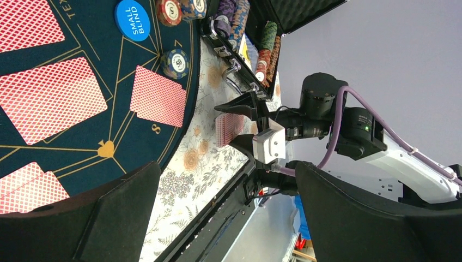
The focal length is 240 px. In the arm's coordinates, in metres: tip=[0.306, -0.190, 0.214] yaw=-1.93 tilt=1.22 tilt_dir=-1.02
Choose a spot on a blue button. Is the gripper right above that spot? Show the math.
Blue button: at (132, 18)
Where the gripper would land: (72, 146)
Gap right in the picture ≈ 0.069 m
Gap up in the picture ≈ 0.160 m
Picture right, in the arm's axes = (cos(yaw), sin(yaw)) = (cos(-1.93), sin(-1.93)) = (-0.352, -0.936)
Picture up, in the arm's axes = (-sin(yaw), cos(yaw)) = (0.936, -0.352)
Move = gap right × picture right + gap up × picture up = 0.069 × (-0.352, -0.936) + 0.160 × (0.936, -0.352) = (0.125, -0.121) m
Goal = tip + move = (0.306, -0.190) + (0.125, -0.121) = (0.431, -0.311) m
Length of the move = √(0.125² + (-0.121)²) = 0.174 m
Lined up (within 0.02 m)? 0.174 ≥ 0.02, so no
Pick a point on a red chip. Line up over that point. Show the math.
Red chip: at (174, 13)
Where the gripper would land: (72, 146)
Gap right in the picture ≈ 0.135 m
Gap up in the picture ≈ 0.190 m
Picture right, in the arm's axes = (cos(yaw), sin(yaw)) = (cos(-1.93), sin(-1.93)) = (-0.352, -0.936)
Picture up, in the arm's axes = (-sin(yaw), cos(yaw)) = (0.936, -0.352)
Move = gap right × picture right + gap up × picture up = 0.135 × (-0.352, -0.936) + 0.190 × (0.936, -0.352) = (0.130, -0.193) m
Goal = tip + move = (0.306, -0.190) + (0.130, -0.193) = (0.436, -0.383) m
Length of the move = √(0.130² + (-0.193)²) = 0.233 m
Lined up to begin with (within 0.02 m)? 0.233 ≥ 0.02, so no
